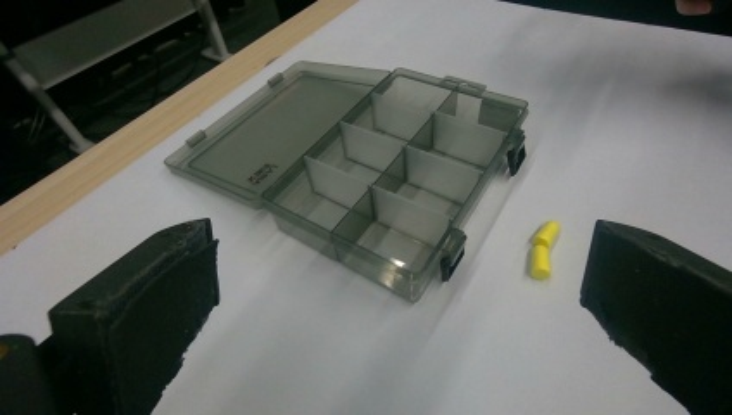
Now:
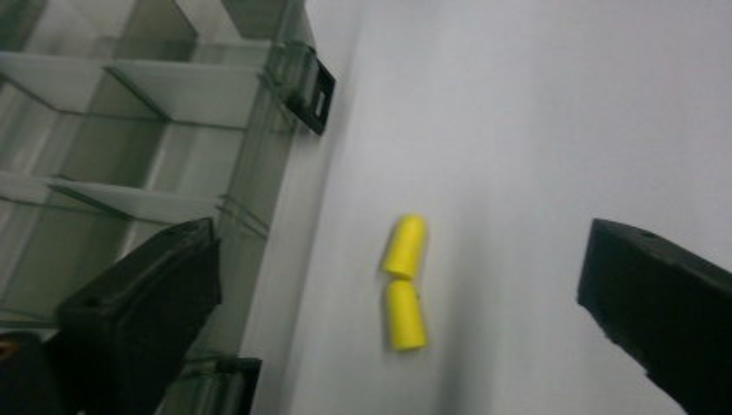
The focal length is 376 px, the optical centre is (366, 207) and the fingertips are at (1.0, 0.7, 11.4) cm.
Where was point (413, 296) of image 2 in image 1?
[547, 252]
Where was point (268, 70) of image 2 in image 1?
[507, 136]
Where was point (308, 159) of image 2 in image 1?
[500, 185]
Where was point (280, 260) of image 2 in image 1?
[475, 225]
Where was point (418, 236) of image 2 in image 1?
[556, 229]
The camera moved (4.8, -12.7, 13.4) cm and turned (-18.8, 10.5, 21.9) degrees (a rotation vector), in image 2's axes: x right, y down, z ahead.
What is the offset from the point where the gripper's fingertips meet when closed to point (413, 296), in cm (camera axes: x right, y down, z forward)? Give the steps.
Same point in image 1: (547, 252)
Lens distortion: small
With the camera's turn undone = (547, 252) rotated by (18.8, -10.5, -21.9) degrees = (455, 74)
Disparity in y = 74 - 296 = -222 px
Pixels from centre = 74 - 207 = -133 px
Depth = (focal length * move down - pixels from centre * move ahead) / disparity = (376 * (-12.7) - (-133) * 13.4) / (-222) = (-4775.2 - (-1782.2)) / (-222) = -2993 / (-222) = 13.5 cm
Right of the camera = (x - centre x) * depth / focal length = (413 - 366) * 13.5 / 376 = 1.7 cm
Down from the camera = (y - centre y) * depth / focal length = (296 - 207) * 13.5 / 376 = 3.2 cm
From the fingertips = (right, down, depth) - fingertips = (1.7, 3.2, 13.5) - (1.0, 0.7, 11.4) = (0.7, 2.5, 2.1) cm
Between the fingers? no
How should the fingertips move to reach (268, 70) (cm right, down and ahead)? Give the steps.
Same point in image 1: (507, 136)
Lens distortion: small
With the camera's turn undone = (507, 136) rotated by (18.8, -10.5, -21.9) degrees = (384, -38)
Disparity in x = 384 - 268 = 116 px
Pixels from centre = 384 - 366 = 18 px
Depth = (focal length * move right - pixels from centre * move ahead) / disparity = (376 * 4.8 - 18 * 13.4) / 116 = (1804.8 - 241.2) / 116 = 1563.6 / 116 = 13.5 cm
Right of the camera = (x - centre x) * depth / focal length = (268 - 366) * 13.5 / 376 = -3.5 cm
Down from the camera = (y - centre y) * depth / focal length = (70 - 207) * 13.5 / 376 = -4.9 cm
From the fingertips = (right, down, depth) - fingertips = (-3.5, -4.9, 13.5) - (1.0, 0.7, 11.4) = (-4.5, -5.6, 2.1) cm
Between the fingers? no
